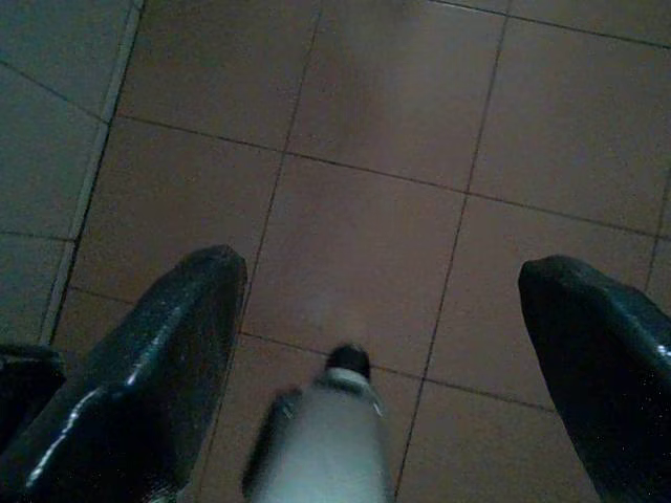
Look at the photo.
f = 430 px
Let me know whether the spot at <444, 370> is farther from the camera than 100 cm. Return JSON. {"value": false}
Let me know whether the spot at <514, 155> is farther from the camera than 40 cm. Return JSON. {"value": true}
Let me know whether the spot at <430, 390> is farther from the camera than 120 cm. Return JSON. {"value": false}
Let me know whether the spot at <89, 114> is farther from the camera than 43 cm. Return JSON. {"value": true}
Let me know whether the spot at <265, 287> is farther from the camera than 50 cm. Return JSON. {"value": true}
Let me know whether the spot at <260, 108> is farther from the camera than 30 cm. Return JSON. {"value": true}
